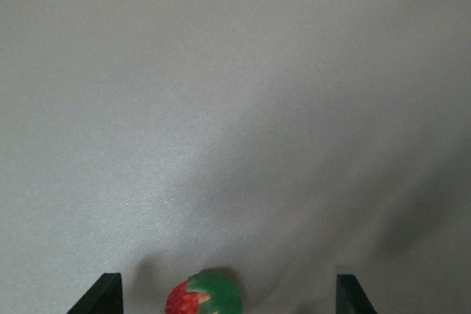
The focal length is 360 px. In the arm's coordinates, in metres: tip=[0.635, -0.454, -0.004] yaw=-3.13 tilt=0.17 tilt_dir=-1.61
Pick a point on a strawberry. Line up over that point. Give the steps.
Strawberry: at (204, 308)
Where the gripper would land: (230, 282)
Gap right in the picture ≈ -0.010 m
Gap up in the picture ≈ -0.006 m
Picture right, in the arm's axes = (cos(yaw), sin(yaw)) = (cos(-3.13), sin(-3.13)) = (-1.000, -0.012)
Picture up, in the arm's axes = (-sin(yaw), cos(yaw)) = (0.012, -1.000)
Move = gap right × picture right + gap up × picture up = -0.010 × (-1.000, -0.012) + (-0.006) × (0.012, -1.000) = (0.010, 0.006) m
New position = tip + move = (0.635, -0.454) + (0.010, 0.006) = (0.645, -0.448) m
Length of the move = √(0.010² + 0.006²) = 0.012 m
Lined up before the move (within 0.02 m)? 0.012 < 0.02, so yes
